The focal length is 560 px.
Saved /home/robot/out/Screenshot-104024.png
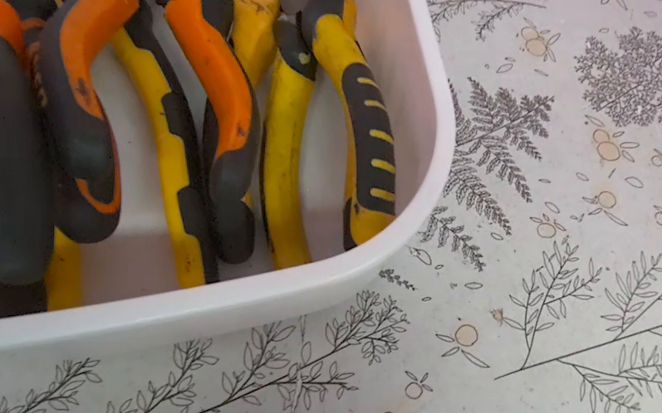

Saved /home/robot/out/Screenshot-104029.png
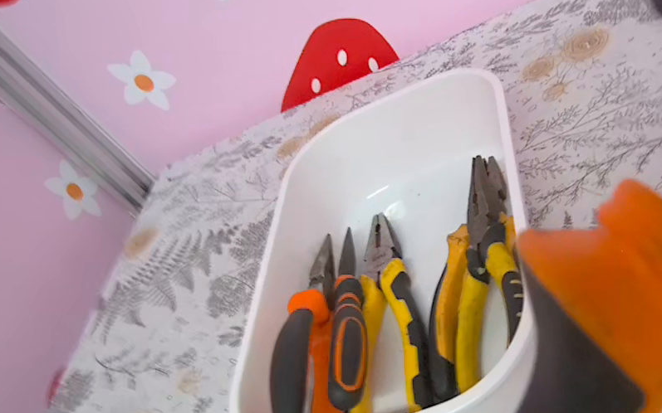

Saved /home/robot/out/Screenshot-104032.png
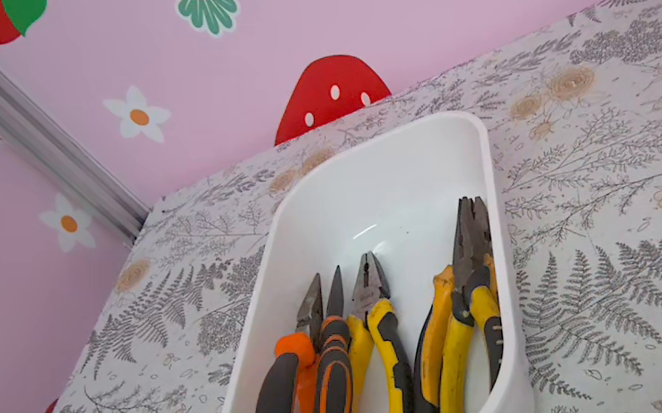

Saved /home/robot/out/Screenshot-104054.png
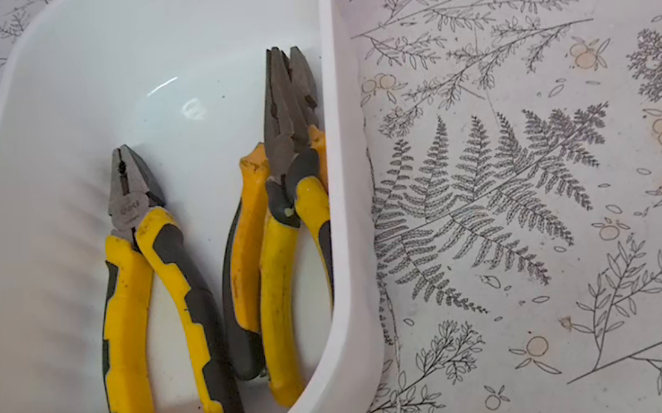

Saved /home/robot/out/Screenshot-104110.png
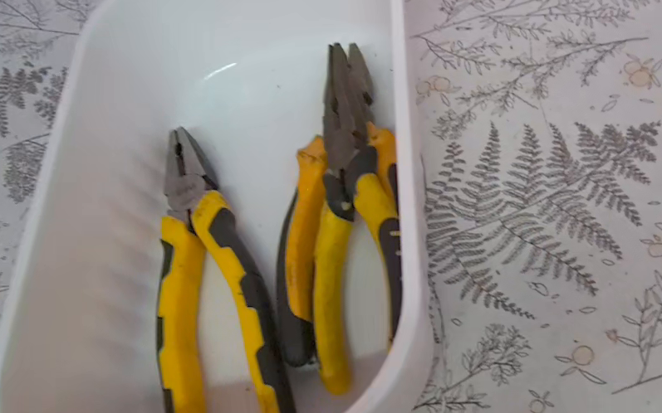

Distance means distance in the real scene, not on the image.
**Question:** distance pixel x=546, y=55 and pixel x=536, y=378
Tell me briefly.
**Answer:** Somewhere around 0.158 m.

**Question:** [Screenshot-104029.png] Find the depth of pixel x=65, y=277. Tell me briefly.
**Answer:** About 0.647 m.

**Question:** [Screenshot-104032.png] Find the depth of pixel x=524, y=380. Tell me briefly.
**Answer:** I'd say 0.238 m.

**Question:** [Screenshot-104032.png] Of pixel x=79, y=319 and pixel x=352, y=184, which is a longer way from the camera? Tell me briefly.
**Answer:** Looks like pixel x=79, y=319.

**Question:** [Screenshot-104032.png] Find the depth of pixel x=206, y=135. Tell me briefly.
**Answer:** Somewhere near 0.682 m.

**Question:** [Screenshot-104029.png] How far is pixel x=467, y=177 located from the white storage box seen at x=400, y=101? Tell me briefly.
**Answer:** My estimate is 0.067 m.

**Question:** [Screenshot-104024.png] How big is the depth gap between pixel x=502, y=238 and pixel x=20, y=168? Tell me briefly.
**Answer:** Around 0.050 m, I think.

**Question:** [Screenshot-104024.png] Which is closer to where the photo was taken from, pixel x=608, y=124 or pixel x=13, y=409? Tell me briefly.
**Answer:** Pixel x=13, y=409, I think.

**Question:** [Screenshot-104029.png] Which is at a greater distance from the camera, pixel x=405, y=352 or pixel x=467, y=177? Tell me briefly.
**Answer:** Pixel x=467, y=177 lies farther out.

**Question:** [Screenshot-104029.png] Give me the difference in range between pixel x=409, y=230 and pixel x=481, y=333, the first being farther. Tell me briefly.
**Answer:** 0.097 m behind.

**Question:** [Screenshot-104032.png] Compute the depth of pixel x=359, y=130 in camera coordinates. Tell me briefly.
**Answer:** 0.583 m from the camera.

